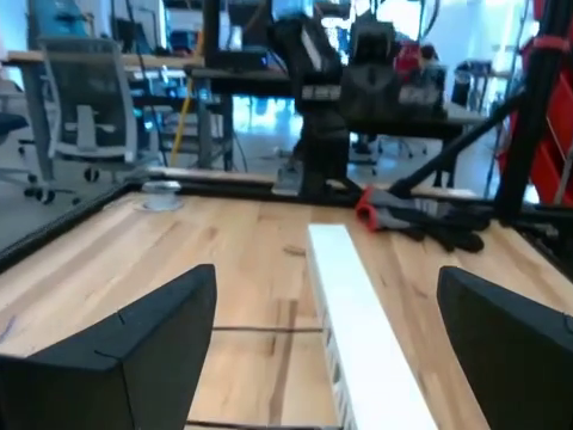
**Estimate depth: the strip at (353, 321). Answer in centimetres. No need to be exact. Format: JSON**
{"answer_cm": 32}

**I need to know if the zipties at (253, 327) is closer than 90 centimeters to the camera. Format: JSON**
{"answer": true}

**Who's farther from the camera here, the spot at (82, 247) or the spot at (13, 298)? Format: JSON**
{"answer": "spot at (82, 247)"}

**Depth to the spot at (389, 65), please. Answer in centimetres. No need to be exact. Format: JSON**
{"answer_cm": 48}

